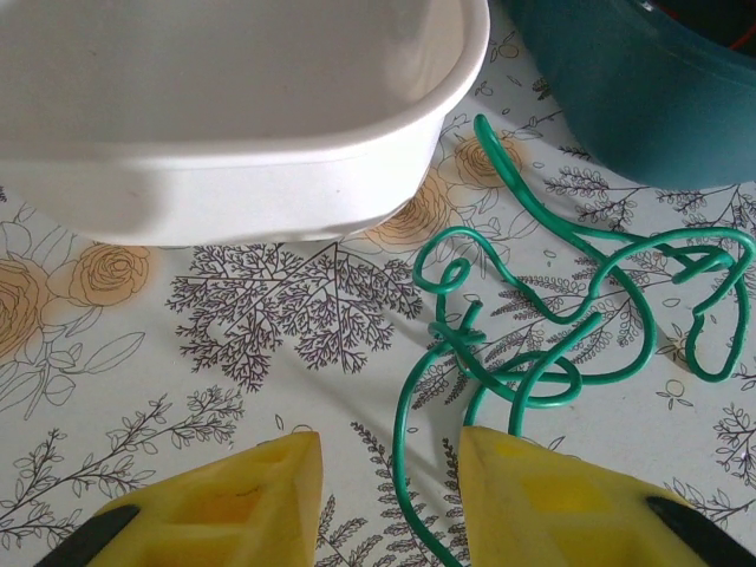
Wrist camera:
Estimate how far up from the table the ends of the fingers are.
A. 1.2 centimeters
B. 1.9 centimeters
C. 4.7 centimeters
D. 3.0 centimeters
C
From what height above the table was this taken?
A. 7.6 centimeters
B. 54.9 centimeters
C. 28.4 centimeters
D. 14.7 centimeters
D
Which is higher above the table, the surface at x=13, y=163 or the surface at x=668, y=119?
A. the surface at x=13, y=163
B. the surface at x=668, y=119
A
